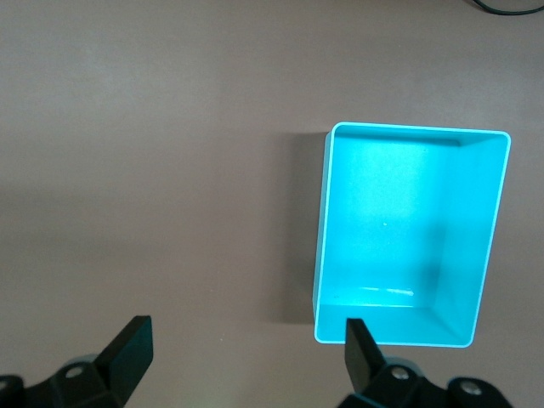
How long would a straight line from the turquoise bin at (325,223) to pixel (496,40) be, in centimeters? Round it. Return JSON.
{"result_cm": 40}
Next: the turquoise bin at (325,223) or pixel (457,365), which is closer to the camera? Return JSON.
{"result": "turquoise bin at (325,223)"}
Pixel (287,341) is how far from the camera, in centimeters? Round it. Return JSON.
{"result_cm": 60}
